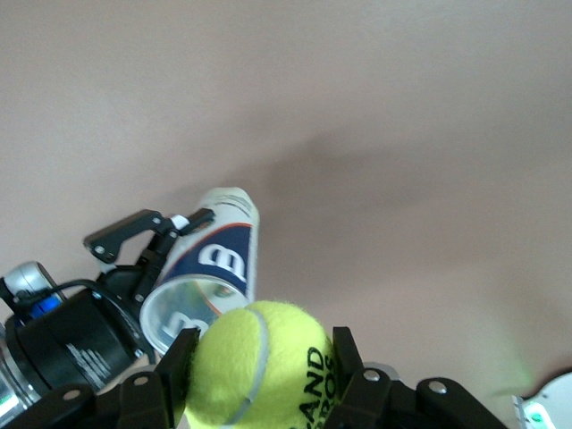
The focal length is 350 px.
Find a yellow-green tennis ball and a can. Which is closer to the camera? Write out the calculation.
Yellow-green tennis ball: pixel (263, 374), depth ≈ 11.6 cm
Can: pixel (207, 279), depth ≈ 25.3 cm
Comparison: 11.6 < 25.3
Answer: yellow-green tennis ball
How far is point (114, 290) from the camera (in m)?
0.293
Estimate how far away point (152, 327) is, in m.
0.255
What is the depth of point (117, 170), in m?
0.506
